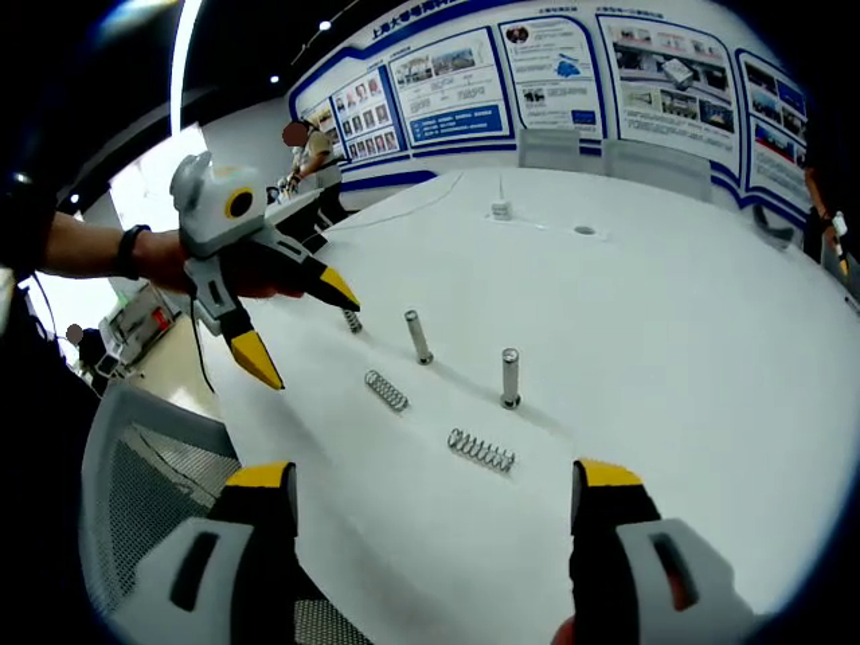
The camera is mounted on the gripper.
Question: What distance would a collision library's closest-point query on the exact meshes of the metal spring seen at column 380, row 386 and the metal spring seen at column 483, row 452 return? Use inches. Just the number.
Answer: 2

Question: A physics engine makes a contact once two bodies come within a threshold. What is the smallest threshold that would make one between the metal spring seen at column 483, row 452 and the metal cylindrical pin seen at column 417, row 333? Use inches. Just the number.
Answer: 3

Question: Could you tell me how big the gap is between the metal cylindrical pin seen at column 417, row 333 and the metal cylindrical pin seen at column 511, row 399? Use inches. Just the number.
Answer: 3

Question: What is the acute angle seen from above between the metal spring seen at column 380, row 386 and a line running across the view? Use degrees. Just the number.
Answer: 48

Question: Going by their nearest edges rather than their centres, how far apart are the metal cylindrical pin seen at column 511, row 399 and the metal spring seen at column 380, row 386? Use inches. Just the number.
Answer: 3

